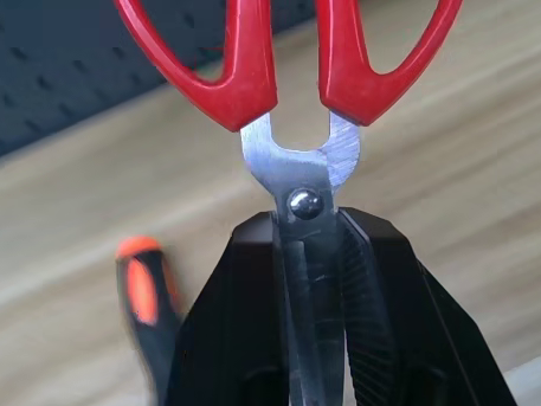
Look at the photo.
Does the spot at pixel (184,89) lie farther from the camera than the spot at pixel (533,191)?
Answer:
No.
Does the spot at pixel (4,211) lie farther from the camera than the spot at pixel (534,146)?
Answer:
Yes.
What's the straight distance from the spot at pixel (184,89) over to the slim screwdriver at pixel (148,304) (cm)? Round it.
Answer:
14 centimetres.
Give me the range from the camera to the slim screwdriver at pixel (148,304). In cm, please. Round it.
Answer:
20 centimetres.
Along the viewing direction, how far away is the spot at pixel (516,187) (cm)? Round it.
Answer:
21 centimetres.
